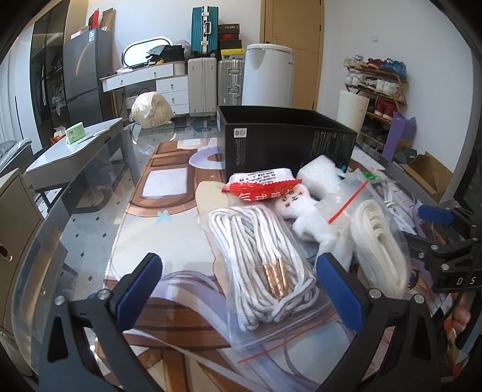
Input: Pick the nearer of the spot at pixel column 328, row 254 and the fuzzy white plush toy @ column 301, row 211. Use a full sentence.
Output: Measured from the camera, the closer of the spot at pixel column 328, row 254 and the fuzzy white plush toy @ column 301, row 211 is the spot at pixel column 328, row 254.
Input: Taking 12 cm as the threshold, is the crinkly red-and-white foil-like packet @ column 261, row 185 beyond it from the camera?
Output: Yes
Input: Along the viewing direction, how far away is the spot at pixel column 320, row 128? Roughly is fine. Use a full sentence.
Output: The range from the camera to the spot at pixel column 320, row 128 is 18 cm.
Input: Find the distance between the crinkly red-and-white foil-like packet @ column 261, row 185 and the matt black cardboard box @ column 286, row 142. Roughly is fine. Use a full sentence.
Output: The crinkly red-and-white foil-like packet @ column 261, row 185 and the matt black cardboard box @ column 286, row 142 sit about 7 cm from each other.
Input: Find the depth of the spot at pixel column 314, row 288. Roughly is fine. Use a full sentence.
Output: The picture puts the spot at pixel column 314, row 288 at a depth of 11 cm.
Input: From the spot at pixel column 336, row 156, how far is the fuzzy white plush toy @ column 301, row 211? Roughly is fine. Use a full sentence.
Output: Going straight from the spot at pixel column 336, row 156 to the fuzzy white plush toy @ column 301, row 211 covers 11 cm.
